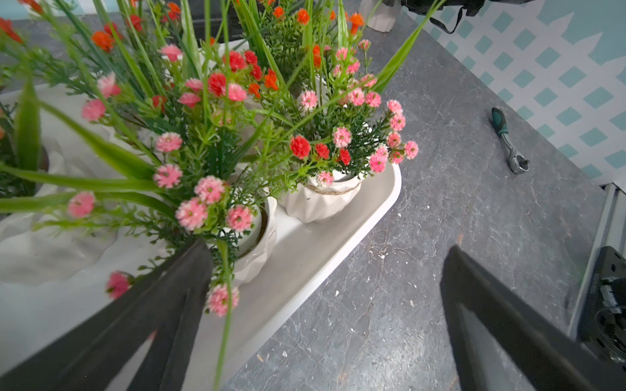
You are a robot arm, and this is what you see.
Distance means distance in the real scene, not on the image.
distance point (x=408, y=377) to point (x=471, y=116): 47.5 centimetres.
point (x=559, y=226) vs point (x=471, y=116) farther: Point (x=471, y=116).
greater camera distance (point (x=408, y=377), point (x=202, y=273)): Point (x=408, y=377).
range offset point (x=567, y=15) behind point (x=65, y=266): 25.7 centimetres.
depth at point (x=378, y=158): 16.0 centimetres.
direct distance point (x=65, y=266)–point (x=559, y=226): 67.1 centimetres.
